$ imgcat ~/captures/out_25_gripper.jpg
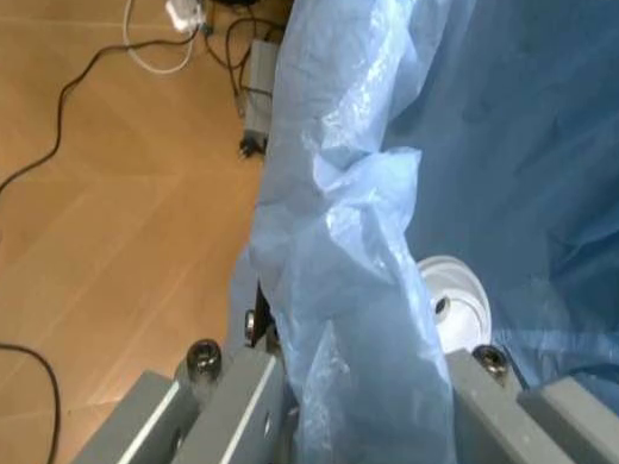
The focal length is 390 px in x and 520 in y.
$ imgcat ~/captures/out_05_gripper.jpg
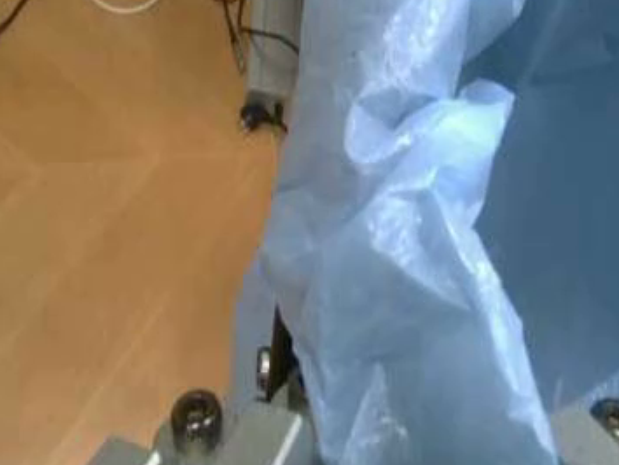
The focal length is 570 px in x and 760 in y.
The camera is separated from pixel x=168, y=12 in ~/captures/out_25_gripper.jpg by 112.3 cm.
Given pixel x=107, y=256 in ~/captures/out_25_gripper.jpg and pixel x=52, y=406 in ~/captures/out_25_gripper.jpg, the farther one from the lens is pixel x=107, y=256 in ~/captures/out_25_gripper.jpg.
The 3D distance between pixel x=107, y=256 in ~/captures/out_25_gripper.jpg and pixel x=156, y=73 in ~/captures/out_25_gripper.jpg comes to 42.1 cm.
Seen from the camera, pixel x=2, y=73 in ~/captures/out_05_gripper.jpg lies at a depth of 98.1 cm.
